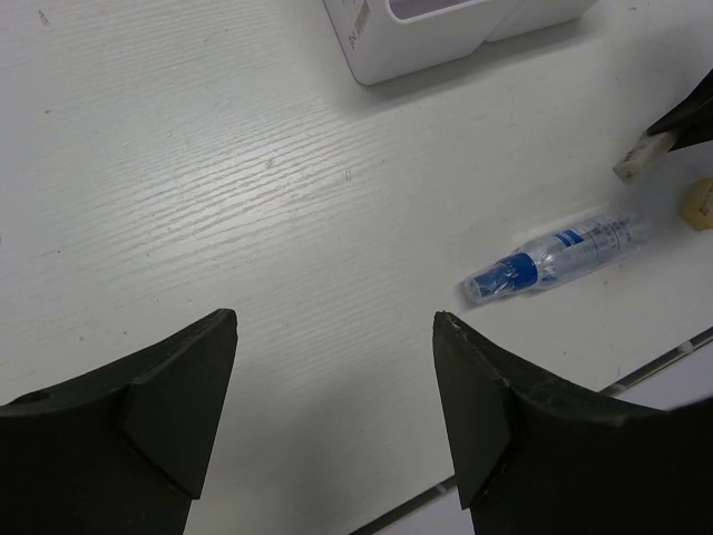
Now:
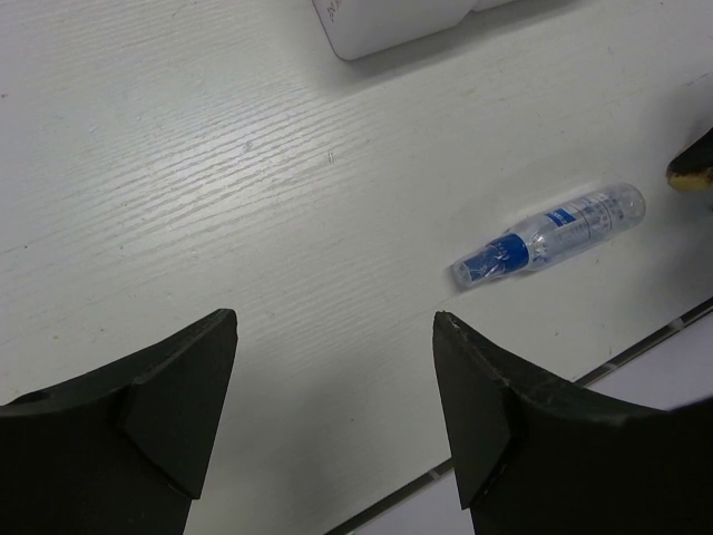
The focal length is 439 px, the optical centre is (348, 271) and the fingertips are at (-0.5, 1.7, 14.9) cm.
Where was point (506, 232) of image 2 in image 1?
[515, 251]
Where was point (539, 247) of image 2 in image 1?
[548, 266]
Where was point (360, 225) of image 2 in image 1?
[374, 241]
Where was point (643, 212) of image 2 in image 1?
[650, 235]
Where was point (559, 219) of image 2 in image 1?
[568, 239]
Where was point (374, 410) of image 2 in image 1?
[383, 422]
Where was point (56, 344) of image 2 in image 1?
[81, 346]
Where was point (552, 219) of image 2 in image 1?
[561, 239]
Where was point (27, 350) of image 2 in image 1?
[53, 350]
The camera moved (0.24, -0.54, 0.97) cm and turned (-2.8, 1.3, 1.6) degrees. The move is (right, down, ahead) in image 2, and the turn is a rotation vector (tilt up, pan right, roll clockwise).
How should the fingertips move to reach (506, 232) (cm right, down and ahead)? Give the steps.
Same point in image 1: (515, 251)
Lens distortion: small
Corrected for the turn = (515, 251) rotated by (2.8, -1.3, -1.6) degrees = (503, 225)
Shift in y = 225 - 232 = -7 px, too small to triangulate
Depth ≈ 27.5 cm
Right of the camera = (x - centre x) × depth / focal length = (506 - 348) × 27.5 / 439 = 9.9 cm
Down from the camera = (y - centre y) × depth / focal length = (232 - 271) × 27.5 / 439 = -2.4 cm
From the fingertips = (right, down, depth) - fingertips = (9.9, -2.4, 27.5) - (-0.5, 1.7, 14.9) = (10.4, -4.1, 12.6) cm
Between the fingers? no
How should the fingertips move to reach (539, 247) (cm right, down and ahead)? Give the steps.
Same point in image 1: (548, 266)
Lens distortion: small
Corrected for the turn = (548, 266) rotated by (2.8, -1.3, -1.6) degrees = (536, 239)
Shift in y = 239 - 247 = -8 px, too small to triangulate
Depth ≈ 26.4 cm
Right of the camera = (x - centre x) × depth / focal length = (539 - 348) × 26.4 / 439 = 11.5 cm
Down from the camera = (y - centre y) × depth / focal length = (247 - 271) × 26.4 / 439 = -1.4 cm
From the fingertips = (right, down, depth) - fingertips = (11.5, -1.4, 26.4) - (-0.5, 1.7, 14.9) = (12.0, -3.1, 11.5) cm
Between the fingers? no
